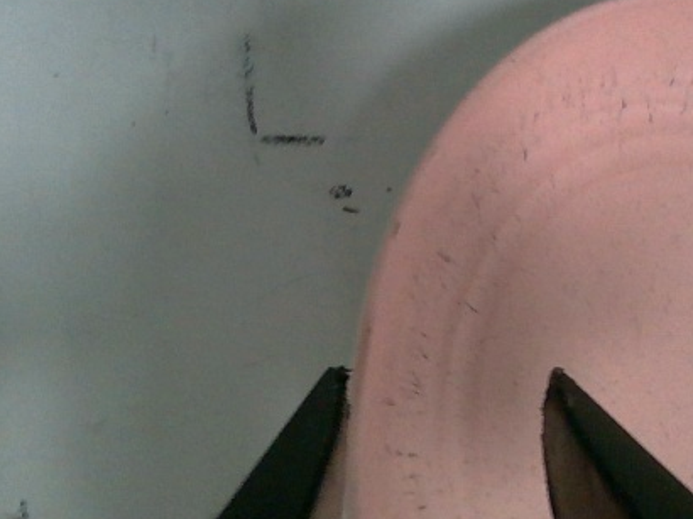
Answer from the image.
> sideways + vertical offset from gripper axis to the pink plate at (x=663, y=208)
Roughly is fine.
right 74 mm, then down 20 mm
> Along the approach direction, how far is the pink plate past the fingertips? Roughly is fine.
90 mm
